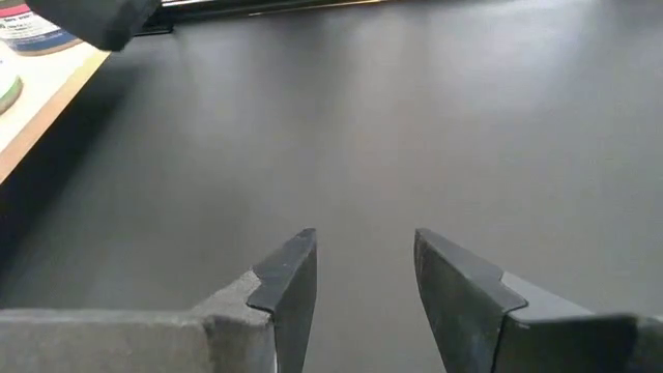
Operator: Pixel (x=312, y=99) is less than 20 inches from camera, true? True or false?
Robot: true
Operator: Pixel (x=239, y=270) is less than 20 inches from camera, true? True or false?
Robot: true
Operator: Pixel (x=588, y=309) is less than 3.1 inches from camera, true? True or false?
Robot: false
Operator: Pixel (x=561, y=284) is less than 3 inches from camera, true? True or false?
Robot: false
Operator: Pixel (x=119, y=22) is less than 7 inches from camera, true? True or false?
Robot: true
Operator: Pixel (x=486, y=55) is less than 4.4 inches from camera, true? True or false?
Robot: false
